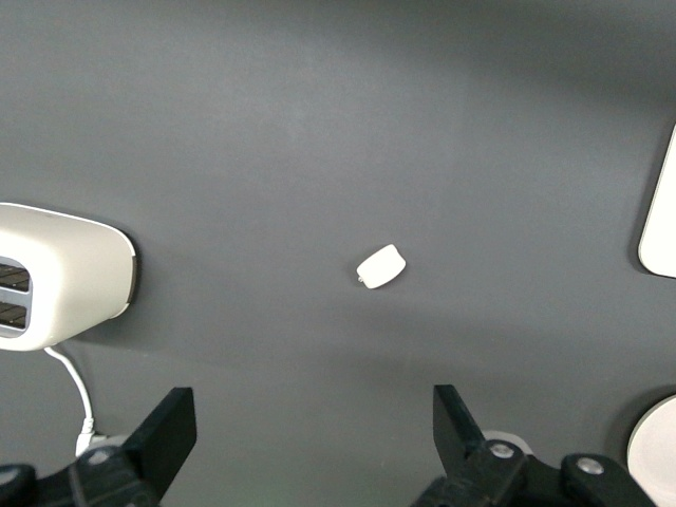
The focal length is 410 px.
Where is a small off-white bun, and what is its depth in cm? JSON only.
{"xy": [380, 264], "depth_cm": 55.5}
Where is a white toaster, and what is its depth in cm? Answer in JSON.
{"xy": [63, 268], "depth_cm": 43.7}
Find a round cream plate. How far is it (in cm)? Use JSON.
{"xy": [656, 452], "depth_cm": 59.1}
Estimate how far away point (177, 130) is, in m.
0.551
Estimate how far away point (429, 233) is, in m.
0.559
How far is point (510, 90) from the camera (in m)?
0.524
